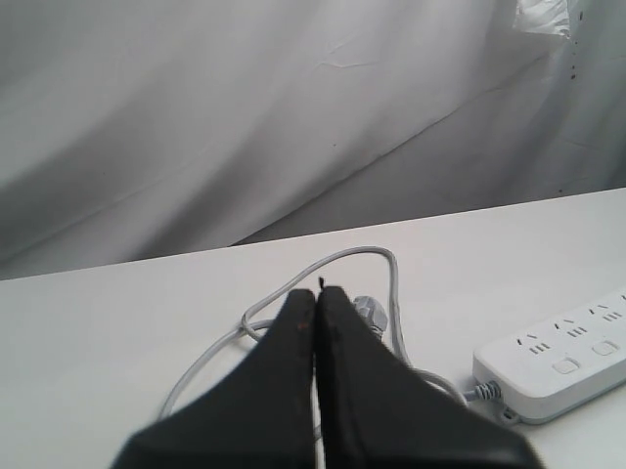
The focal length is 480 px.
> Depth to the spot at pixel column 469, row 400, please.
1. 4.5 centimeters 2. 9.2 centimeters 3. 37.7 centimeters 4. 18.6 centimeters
3
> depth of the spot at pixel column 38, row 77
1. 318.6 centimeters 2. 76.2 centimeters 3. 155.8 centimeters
2
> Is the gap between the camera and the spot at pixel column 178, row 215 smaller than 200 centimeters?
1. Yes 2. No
1
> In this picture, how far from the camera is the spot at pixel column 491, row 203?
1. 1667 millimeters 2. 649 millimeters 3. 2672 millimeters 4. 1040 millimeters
4
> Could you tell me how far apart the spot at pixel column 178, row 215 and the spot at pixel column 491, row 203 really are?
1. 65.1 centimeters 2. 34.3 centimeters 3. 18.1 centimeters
1
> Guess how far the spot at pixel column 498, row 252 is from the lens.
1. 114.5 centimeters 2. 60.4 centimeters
2
